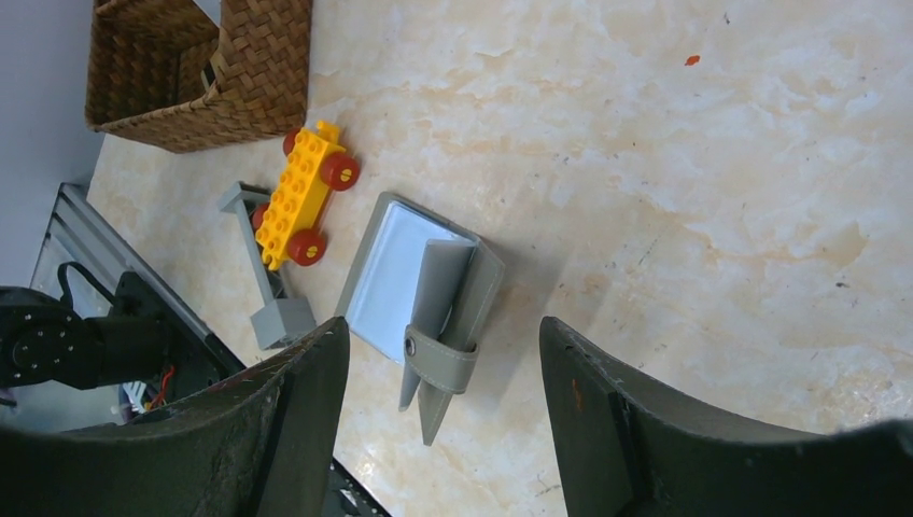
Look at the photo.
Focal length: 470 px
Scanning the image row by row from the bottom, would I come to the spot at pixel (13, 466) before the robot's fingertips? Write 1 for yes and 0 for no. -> 1
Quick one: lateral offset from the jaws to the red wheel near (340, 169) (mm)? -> left: 79
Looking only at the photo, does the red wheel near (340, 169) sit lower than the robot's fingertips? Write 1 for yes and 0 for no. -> 0
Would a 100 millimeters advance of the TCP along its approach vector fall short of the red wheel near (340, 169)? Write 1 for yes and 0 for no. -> 1
